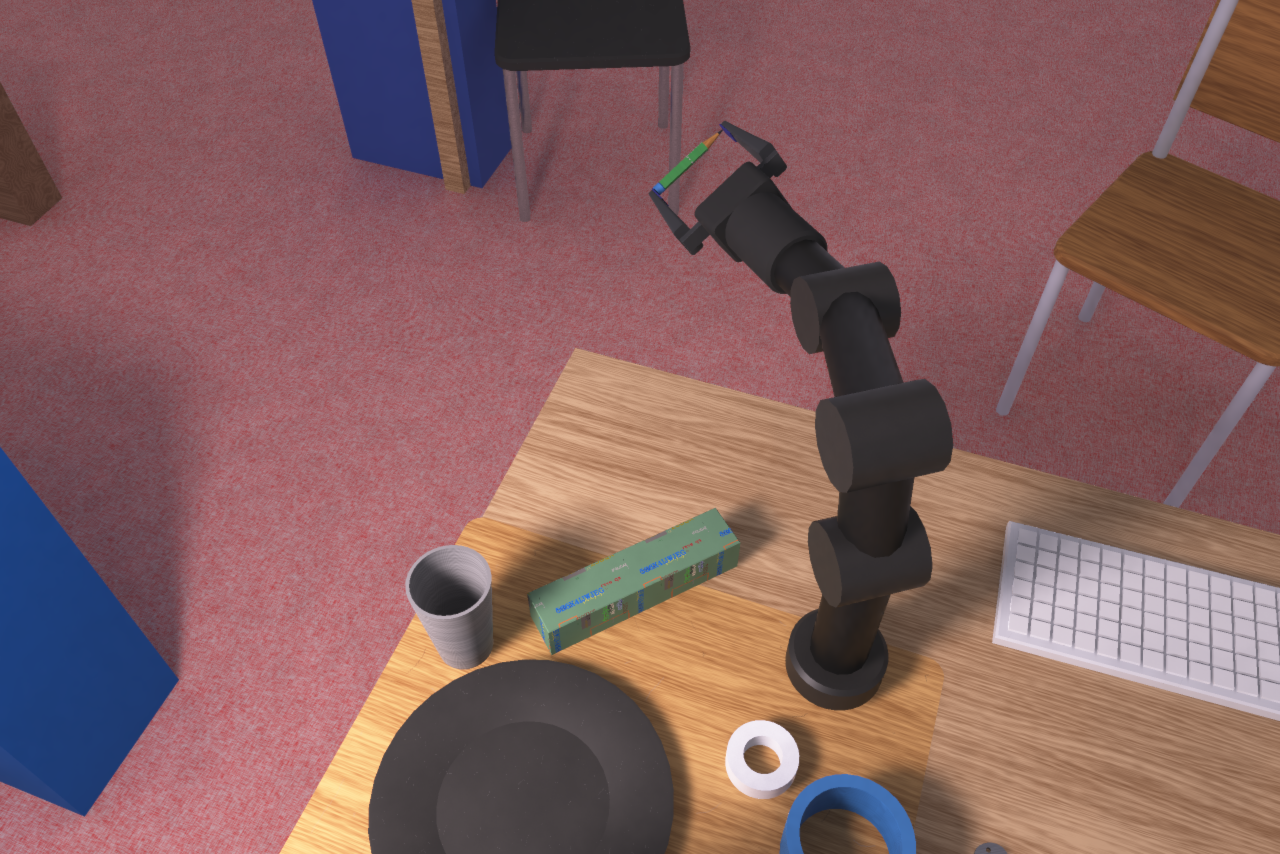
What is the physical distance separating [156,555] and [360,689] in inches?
20.73

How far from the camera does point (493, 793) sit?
0.844 metres

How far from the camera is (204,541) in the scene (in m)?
2.067

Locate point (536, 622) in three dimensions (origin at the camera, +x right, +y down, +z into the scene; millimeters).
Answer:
(-92, 174, 932)

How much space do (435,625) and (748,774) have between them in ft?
0.910

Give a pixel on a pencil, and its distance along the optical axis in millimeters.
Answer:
[685,164], 1040 millimeters

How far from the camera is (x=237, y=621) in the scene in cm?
195.5

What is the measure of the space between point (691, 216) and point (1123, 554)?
1.864 metres

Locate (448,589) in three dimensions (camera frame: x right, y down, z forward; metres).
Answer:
(-0.165, 0.140, 0.905)

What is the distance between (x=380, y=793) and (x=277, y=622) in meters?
1.217

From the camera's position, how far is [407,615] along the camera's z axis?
1962 mm

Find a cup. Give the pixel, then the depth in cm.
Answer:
(452, 593), 91.1 cm

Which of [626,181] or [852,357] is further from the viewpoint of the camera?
[626,181]

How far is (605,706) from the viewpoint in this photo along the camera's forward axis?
882 mm

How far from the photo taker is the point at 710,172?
2804 mm

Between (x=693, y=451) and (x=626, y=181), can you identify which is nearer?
(x=693, y=451)

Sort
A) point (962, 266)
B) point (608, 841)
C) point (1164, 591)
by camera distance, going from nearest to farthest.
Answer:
point (608, 841)
point (1164, 591)
point (962, 266)

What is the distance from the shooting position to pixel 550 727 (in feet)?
2.884

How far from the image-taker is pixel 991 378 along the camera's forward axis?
2.336 meters
